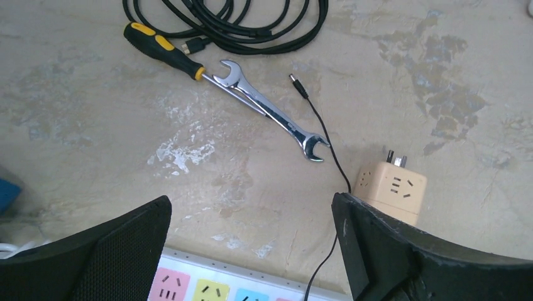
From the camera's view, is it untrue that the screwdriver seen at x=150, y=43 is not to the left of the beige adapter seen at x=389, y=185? yes
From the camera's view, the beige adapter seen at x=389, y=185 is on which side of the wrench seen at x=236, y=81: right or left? right
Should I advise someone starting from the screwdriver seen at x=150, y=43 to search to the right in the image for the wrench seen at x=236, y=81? yes
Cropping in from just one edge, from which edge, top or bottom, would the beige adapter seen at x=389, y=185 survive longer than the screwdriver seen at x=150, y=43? top
